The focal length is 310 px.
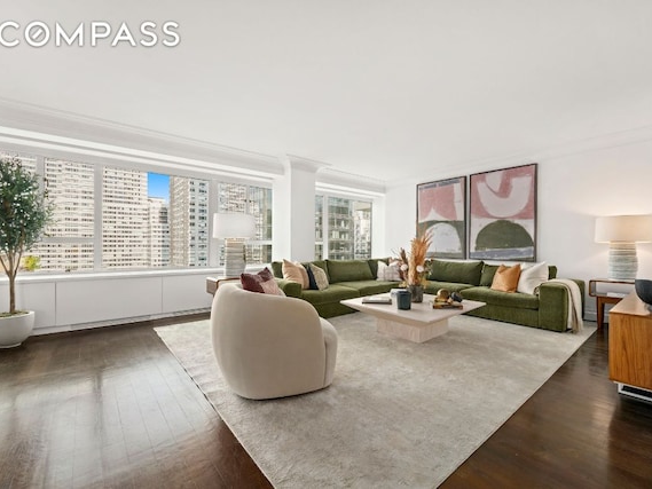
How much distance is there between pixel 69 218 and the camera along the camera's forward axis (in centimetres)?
440

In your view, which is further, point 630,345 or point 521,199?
point 521,199

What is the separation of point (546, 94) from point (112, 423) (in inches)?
174

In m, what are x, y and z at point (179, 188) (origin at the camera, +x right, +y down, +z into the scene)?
(-2.39, -0.92, 5.26)

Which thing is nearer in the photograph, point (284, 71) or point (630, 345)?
point (630, 345)

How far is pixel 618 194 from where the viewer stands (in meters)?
4.05

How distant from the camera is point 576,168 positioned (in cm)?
441

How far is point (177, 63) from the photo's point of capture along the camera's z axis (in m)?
2.62

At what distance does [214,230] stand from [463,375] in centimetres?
352

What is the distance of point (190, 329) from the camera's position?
4107mm

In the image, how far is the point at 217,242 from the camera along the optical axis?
18.3ft

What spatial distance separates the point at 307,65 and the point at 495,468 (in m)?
2.97

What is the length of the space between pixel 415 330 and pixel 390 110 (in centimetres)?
244

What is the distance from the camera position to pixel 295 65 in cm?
260

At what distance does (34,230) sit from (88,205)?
1058mm

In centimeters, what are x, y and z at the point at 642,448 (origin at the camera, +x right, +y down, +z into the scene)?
(169, 109, 158)

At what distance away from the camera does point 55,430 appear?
76.4 inches

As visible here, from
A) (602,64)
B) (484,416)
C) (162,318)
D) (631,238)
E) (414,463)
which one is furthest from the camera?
(162,318)

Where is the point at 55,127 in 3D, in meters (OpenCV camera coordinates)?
(-3.13, -1.36, 3.80)

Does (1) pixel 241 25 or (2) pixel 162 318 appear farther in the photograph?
(2) pixel 162 318

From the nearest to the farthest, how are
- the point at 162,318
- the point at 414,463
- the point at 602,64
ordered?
the point at 414,463 → the point at 602,64 → the point at 162,318

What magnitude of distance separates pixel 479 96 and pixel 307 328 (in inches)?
109

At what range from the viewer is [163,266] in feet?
16.8
